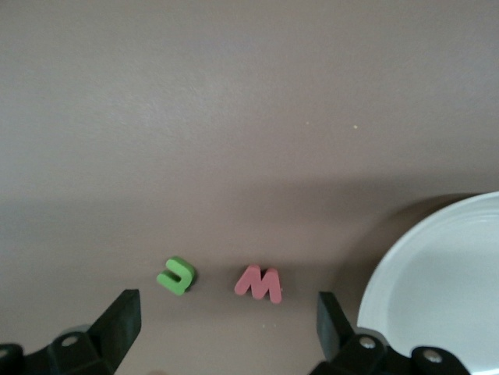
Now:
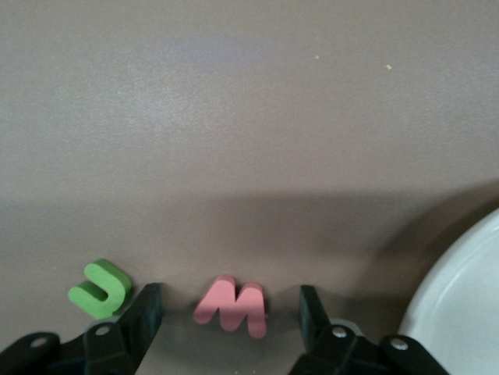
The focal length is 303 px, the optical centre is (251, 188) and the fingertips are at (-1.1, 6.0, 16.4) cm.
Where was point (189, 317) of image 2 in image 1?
[232, 289]
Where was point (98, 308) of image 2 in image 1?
[175, 287]
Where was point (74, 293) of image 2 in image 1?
[160, 278]
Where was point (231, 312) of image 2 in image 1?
[258, 287]
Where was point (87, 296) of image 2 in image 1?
[168, 279]
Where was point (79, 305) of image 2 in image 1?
[163, 285]
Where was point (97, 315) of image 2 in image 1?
[176, 291]
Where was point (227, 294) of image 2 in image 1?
[255, 276]
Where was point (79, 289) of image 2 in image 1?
[163, 275]
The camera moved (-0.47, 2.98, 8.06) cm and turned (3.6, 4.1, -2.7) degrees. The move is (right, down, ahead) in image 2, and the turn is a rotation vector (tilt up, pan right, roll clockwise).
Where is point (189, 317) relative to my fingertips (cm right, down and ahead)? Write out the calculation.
Same point in image 1: (232, 289)
Lens distortion: small
Without the rotation = (232, 289) rotated by (-3.6, -4.1, 2.7) degrees = (204, 310)
Disparity in x = 204 − 189 = 15 px
Pixels from centre = 204 − 251 = -47 px
Depth = (focal length × move right − pixels from centre × move ahead) / disparity = (303 × (-0.47) − (-47) × 8.06) / 15 = (-142.41 − (-378.82)) / 15 = 236.41 / 15 = 15.8 cm
Right of the camera = (x − centre x) × depth / focal length = (189 − 251) × 15.8 / 303 = -3.2 cm
Down from the camera = (y − centre y) × depth / focal length = (317 − 188) × 15.8 / 303 = 6.7 cm
From the fingertips = (right, down, depth) − fingertips = (-3.2, 6.7, 15.8) − (-1.1, 6.0, 16.4) = (-2.1, 0.7, -0.6) cm
If I closed now, would that point be between the fingertips? maybe
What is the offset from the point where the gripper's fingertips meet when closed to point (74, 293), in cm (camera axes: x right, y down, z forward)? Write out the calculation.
Same point in image 1: (160, 278)
Lens distortion: small
Without the rotation = (160, 278) rotated by (-3.6, -4.1, 2.7) degrees = (129, 297)
Disparity in x = 129 − 74 = 55 px
Pixels from centre = 129 − 251 = -122 px
Depth = (focal length × move right − pixels from centre × move ahead) / disparity = (303 × (-0.47) − (-122) × 8.06) / 55 = (-142.41 − (-983.32)) / 55 = 840.91 / 55 = 15.3 cm
Right of the camera ≈ -9.1 cm
Down from the camera ≈ 5.3 cm
From the fingertips = (right, down, depth) − fingertips = (-9.1, 5.3, 15.3) − (-1.1, 6.0, 16.4) = (-8.0, -0.7, -1.1) cm
If I closed now, would that point be between the fingertips? no
